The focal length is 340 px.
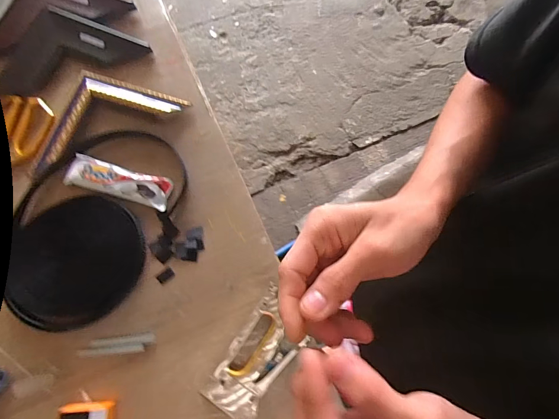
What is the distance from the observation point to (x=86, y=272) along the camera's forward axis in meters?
0.494

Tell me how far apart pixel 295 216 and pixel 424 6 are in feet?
4.146

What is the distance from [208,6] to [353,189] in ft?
3.806

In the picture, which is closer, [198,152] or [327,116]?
[198,152]

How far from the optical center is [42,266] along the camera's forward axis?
47.6 centimetres

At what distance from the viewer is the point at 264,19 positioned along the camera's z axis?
1645mm

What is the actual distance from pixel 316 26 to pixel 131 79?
51.61 inches

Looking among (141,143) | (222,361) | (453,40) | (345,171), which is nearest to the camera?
(222,361)

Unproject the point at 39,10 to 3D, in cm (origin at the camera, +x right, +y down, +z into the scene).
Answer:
(-43.3, -35.9, 61.2)

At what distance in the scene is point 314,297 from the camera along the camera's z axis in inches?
7.64

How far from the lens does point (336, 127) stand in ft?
4.897

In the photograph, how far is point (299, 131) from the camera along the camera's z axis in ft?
4.875

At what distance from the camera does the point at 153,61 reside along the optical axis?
24.00 inches

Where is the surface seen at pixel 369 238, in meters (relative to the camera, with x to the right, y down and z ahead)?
(0.053, 0.017, 0.198)

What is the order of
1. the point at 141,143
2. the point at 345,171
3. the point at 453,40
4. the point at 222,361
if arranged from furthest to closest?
the point at 453,40 → the point at 345,171 → the point at 141,143 → the point at 222,361

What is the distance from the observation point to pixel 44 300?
0.475 metres

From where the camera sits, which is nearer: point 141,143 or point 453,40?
point 141,143

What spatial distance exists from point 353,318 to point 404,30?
70.83 inches

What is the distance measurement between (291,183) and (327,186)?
15.2cm

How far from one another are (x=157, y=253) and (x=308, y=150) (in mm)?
1054

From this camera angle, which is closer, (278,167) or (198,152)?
(198,152)

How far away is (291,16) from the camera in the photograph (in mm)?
1650

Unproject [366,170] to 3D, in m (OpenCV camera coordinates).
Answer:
(0.367, -0.164, 1.435)
